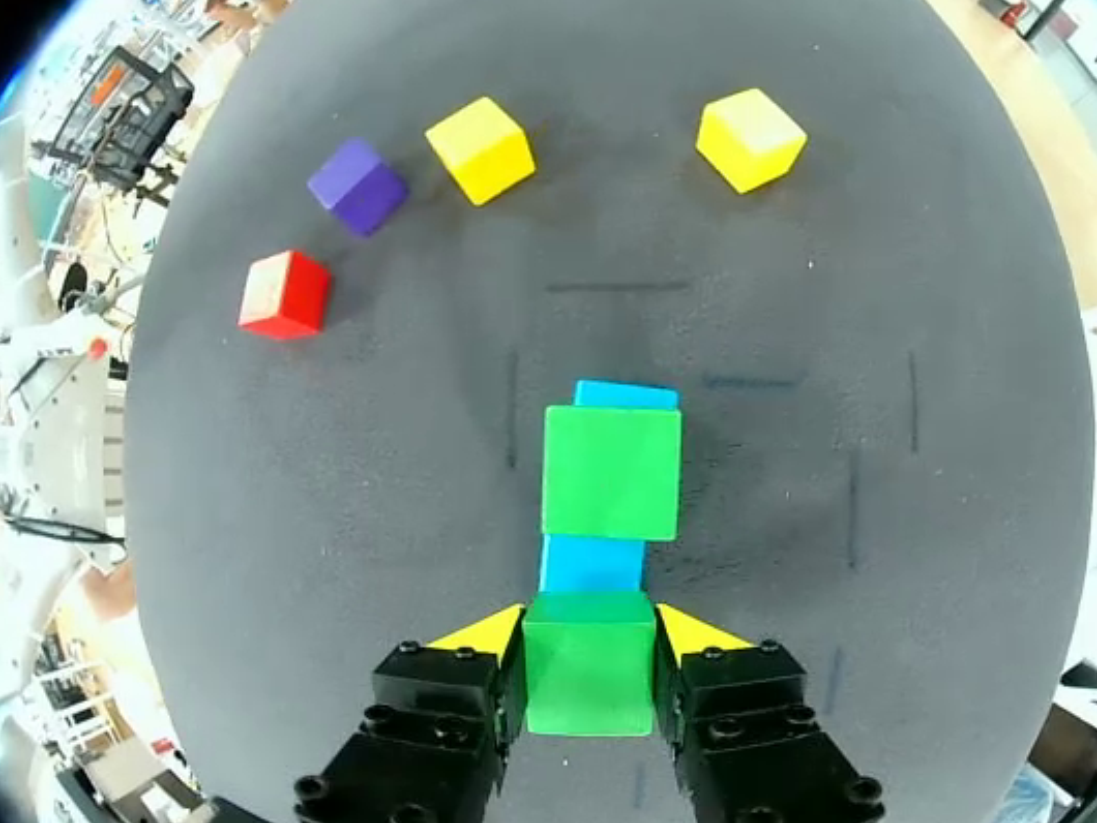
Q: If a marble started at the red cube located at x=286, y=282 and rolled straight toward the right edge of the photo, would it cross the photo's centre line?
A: yes
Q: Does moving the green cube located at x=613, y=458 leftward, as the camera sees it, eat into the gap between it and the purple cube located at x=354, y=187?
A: yes
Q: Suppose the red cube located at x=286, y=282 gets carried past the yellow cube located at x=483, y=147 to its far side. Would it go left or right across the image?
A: right
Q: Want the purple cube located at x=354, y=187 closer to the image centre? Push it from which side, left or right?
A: left
